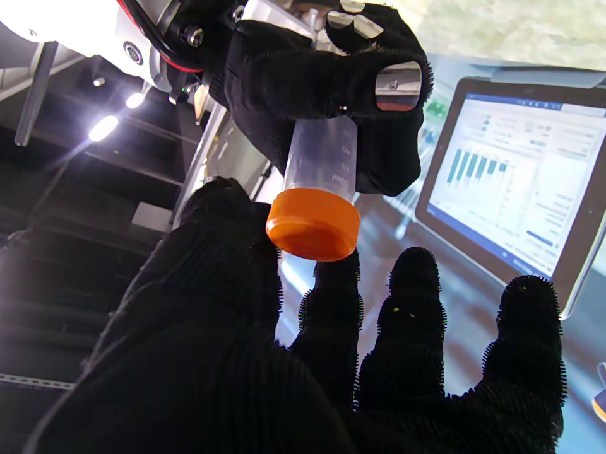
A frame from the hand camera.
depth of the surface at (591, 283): 0.50 metres.
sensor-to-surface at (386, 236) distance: 0.88 metres.
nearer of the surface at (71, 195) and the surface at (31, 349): The surface at (31, 349).
